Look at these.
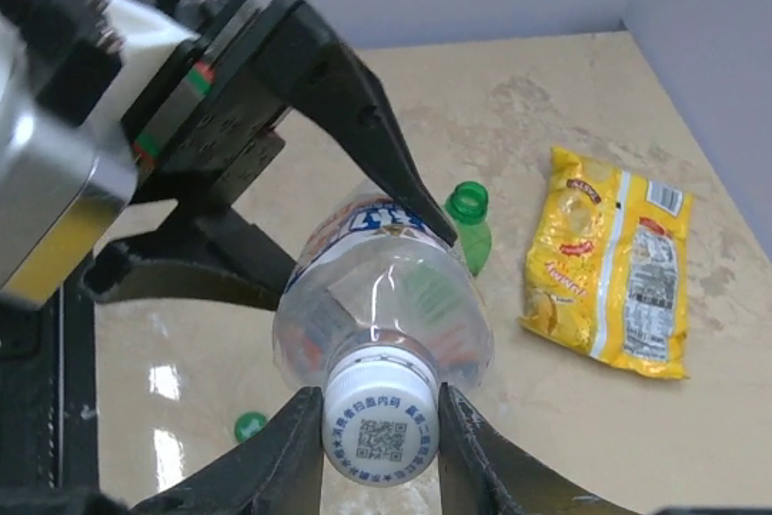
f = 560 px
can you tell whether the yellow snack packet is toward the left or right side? right
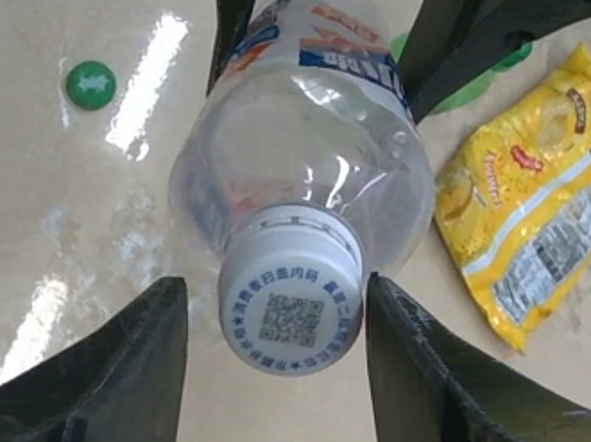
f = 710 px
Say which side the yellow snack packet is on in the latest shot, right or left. right
